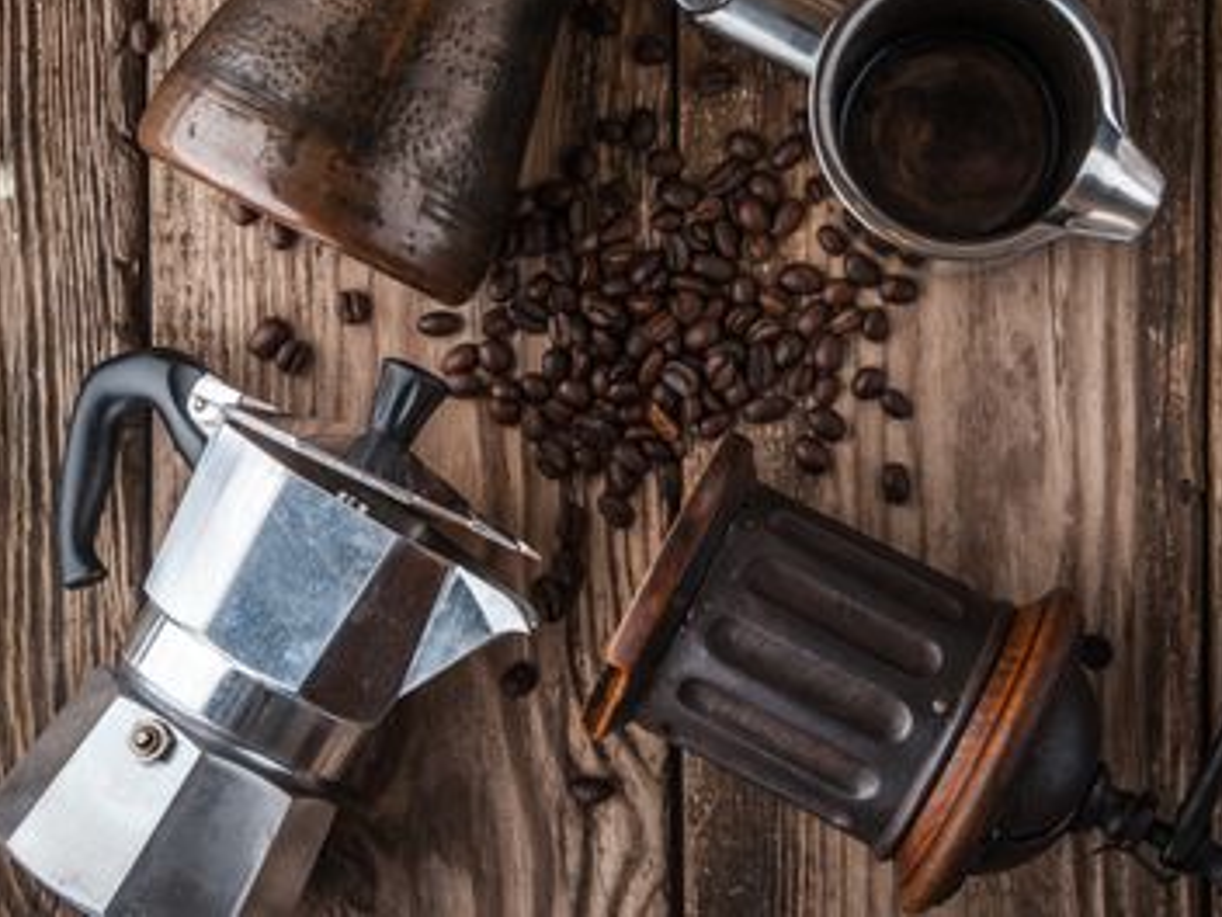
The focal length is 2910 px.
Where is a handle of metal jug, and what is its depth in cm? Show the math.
Pixel: (105, 439)
Edges: (60, 581), (168, 352)
Apparent size = sqrt((168 - 60)**2 + (581 - 352)**2) = 253 px
Actual size ~ 6.3 cm
Depth = focal length * actual size / apparent size = 2910 * 6.3 / 253 = 72.5 cm
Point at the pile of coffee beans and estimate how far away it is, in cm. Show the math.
Pixel: (678, 314)
Edges: (421, 331), (918, 290)
Apparent size = sqrt((918 - 421)**2 + (331 - 290)**2) = 499 px
Actual size ~ 13.2 cm
Depth = focal length * actual size / apparent size = 2910 * 13.2 / 499 = 77.0 cm
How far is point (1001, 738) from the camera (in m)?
0.682
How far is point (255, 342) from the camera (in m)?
0.777
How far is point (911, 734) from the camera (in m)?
0.702
